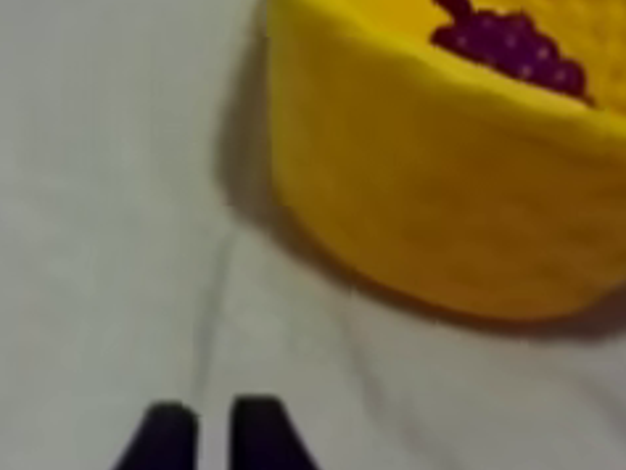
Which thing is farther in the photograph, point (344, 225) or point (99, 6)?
point (99, 6)

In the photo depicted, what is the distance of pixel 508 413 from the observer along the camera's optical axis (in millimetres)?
327

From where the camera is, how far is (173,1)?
41.7 cm

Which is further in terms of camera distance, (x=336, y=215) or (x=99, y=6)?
(x=99, y=6)

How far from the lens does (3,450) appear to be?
273mm

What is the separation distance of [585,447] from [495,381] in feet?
0.123

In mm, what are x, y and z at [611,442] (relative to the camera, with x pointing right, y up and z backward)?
(100, -69, -329)

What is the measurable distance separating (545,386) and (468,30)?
13.8cm

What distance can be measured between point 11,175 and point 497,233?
0.161 meters

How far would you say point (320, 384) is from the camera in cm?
31.6

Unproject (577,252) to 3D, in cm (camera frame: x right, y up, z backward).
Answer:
(8.0, -0.5, -30.6)

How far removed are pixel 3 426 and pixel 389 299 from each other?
0.135 meters

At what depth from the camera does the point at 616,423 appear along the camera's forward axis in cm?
33.5

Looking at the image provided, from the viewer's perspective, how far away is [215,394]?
11.96 inches

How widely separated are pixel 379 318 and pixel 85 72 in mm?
144

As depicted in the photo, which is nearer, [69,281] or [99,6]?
[69,281]

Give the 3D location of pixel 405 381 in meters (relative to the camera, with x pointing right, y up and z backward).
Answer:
(0.029, -0.047, -0.325)

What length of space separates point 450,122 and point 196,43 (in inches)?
6.52

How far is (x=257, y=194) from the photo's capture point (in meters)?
0.361

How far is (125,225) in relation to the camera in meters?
0.336

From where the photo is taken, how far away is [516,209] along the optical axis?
0.290 meters
